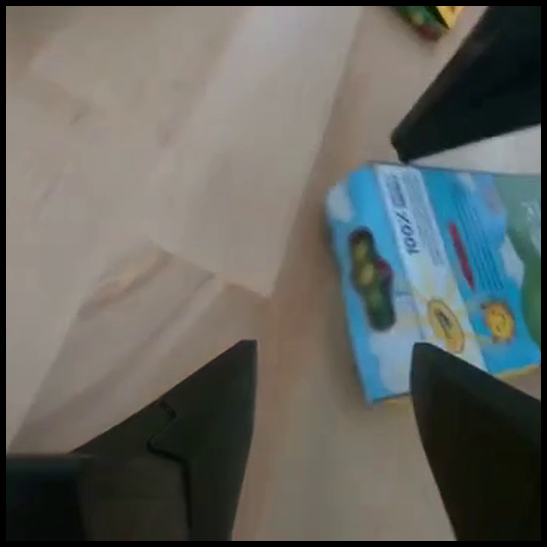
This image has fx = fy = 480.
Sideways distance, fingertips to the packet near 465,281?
1.7 inches right
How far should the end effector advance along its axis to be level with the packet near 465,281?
about 1.8 inches
